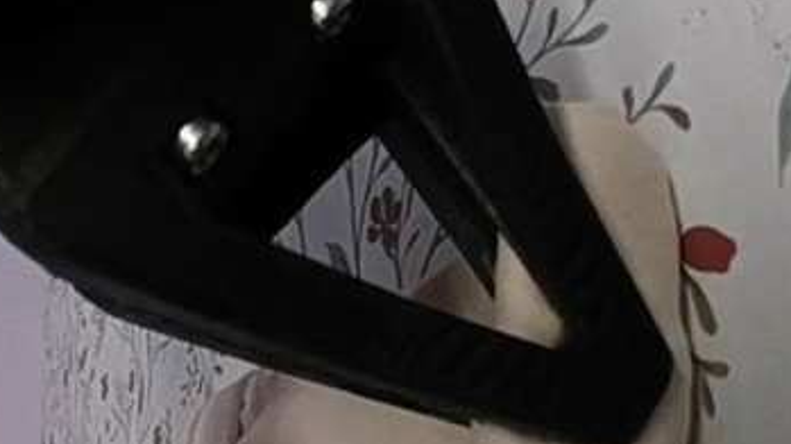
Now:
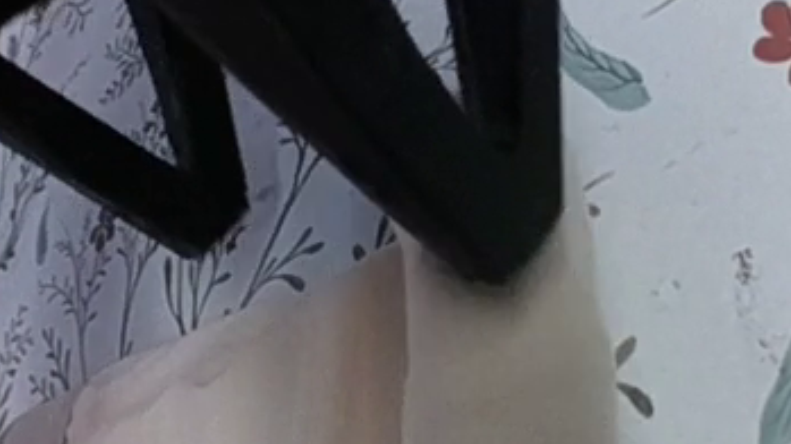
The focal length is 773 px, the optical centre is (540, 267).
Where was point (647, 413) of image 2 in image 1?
[685, 127]
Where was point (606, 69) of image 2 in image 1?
out of view
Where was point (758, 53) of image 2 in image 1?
out of view
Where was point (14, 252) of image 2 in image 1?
hidden
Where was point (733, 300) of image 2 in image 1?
[749, 14]
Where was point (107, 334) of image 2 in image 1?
hidden
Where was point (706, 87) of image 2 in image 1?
out of view
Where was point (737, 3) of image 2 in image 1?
out of view
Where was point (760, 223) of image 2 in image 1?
out of view
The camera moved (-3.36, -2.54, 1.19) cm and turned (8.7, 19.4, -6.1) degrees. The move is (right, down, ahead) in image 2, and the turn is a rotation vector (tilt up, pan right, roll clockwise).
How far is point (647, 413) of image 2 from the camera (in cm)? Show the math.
Same point in image 1: (685, 127)
Lens distortion: small
Without the rotation = (685, 127) rotated by (-8.7, -19.4, 6.1) degrees = (428, 249)
Parallax in x = 428 - 647 = -219 px
Pixels from centre = 428 - 540 = -112 px
Depth = (focal length · move right - pixels from centre · move ahead) / parallax = (773 · (-3.36) - (-112) · 1.19) / (-219) = (-2597.28 - (-133.28)) / (-219) = -2464 / (-219) = 11.3 cm
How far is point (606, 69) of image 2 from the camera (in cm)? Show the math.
Same point in image 1: out of view, so can't triangulate
Depth by eye ≈ 13.7 cm
